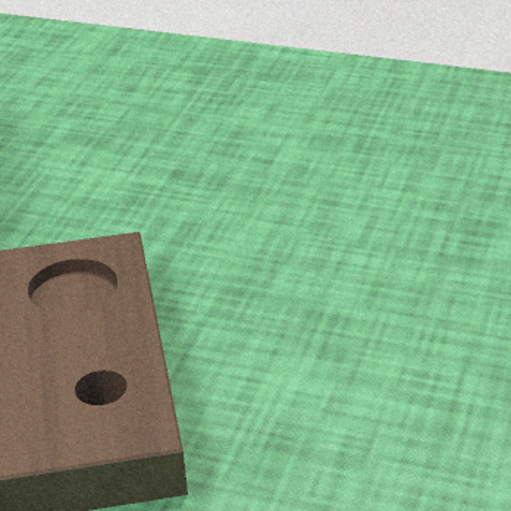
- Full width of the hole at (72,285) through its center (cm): 2
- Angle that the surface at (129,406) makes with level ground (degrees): 0
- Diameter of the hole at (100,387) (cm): 1
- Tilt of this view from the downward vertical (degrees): 54
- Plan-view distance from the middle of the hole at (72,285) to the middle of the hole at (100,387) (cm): 3
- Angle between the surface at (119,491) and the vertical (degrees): 0
